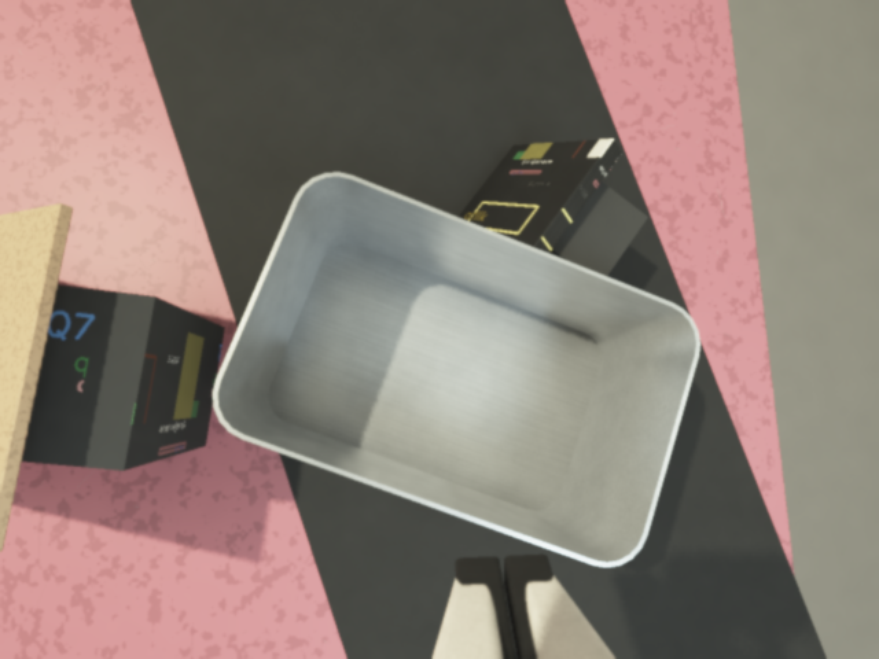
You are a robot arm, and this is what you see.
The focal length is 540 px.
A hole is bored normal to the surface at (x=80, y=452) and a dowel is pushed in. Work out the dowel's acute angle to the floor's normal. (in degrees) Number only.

0

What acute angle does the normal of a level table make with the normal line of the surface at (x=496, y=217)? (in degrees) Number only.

56

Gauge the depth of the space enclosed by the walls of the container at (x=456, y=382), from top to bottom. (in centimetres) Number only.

9.4

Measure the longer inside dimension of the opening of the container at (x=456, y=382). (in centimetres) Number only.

17.1

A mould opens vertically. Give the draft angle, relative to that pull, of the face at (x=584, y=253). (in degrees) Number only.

90

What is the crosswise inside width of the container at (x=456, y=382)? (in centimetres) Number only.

10.6

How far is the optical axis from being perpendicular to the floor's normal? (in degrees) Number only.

80

